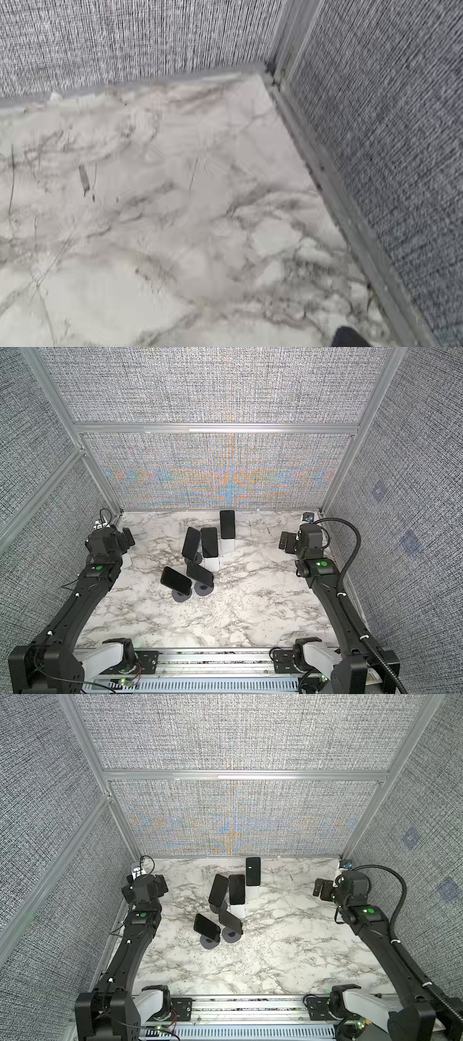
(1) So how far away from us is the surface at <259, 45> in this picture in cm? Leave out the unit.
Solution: 56.2
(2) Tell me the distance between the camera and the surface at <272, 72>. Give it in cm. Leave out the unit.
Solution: 57.6
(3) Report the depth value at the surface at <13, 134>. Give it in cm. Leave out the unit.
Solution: 39.0
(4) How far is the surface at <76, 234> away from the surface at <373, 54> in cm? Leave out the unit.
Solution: 40.1
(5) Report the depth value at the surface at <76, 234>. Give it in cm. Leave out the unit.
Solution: 33.9
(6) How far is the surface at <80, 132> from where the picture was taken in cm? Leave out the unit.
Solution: 41.6
